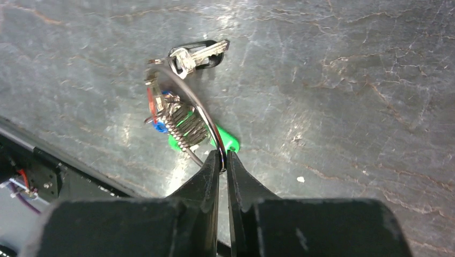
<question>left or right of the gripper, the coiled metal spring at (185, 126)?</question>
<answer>I'm going with left.</answer>
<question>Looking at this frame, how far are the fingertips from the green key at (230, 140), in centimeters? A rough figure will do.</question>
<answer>The green key at (230, 140) is 7 cm away.</answer>
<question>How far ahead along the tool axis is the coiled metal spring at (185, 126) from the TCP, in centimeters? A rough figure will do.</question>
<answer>Still 5 cm.</answer>
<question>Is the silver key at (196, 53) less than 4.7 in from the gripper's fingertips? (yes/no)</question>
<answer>yes</answer>
